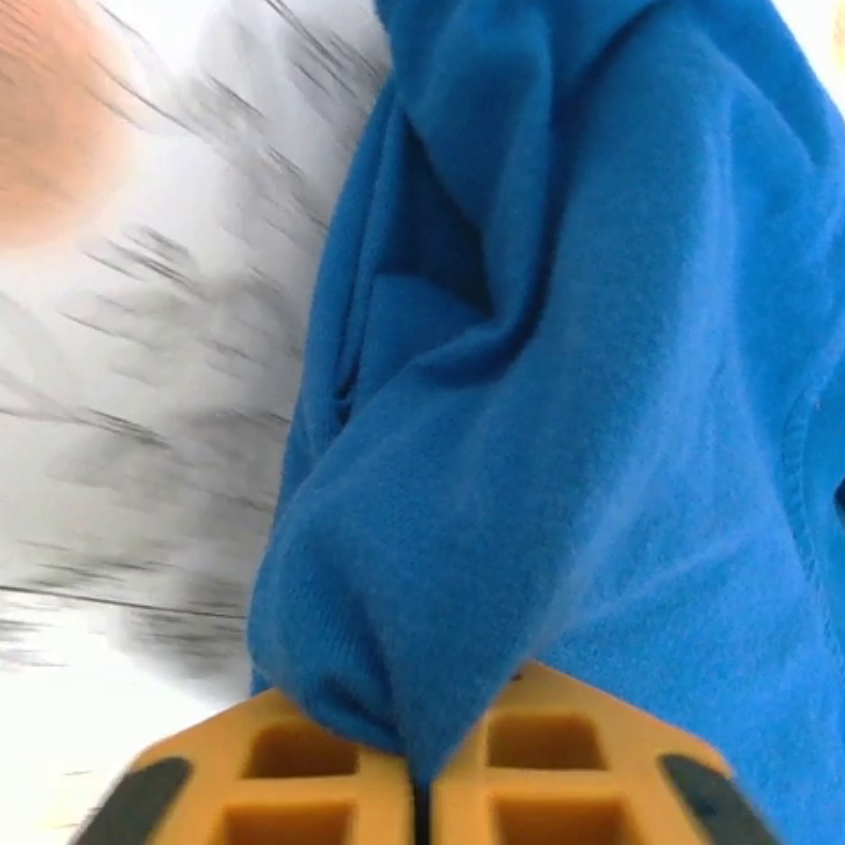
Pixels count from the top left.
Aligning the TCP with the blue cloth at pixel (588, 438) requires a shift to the right.
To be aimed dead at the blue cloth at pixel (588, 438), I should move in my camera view up.
